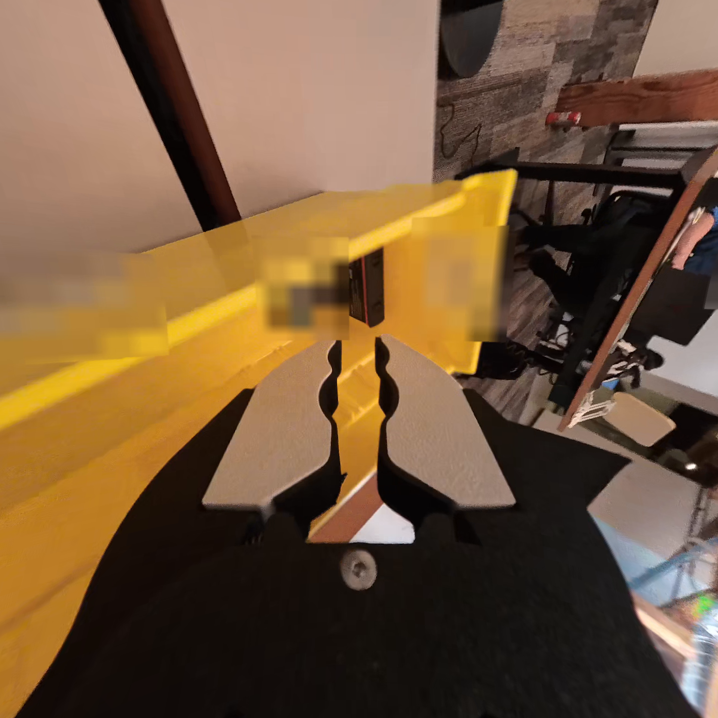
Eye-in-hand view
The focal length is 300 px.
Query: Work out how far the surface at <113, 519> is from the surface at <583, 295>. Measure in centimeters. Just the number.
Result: 207.3
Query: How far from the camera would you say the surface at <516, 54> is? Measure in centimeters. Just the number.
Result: 129.6
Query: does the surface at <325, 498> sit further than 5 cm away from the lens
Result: yep
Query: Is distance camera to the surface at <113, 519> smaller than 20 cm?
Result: yep
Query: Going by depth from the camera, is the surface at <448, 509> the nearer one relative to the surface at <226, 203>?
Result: yep
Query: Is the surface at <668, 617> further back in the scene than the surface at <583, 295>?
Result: yep
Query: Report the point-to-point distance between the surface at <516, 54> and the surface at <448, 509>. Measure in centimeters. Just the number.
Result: 193.6
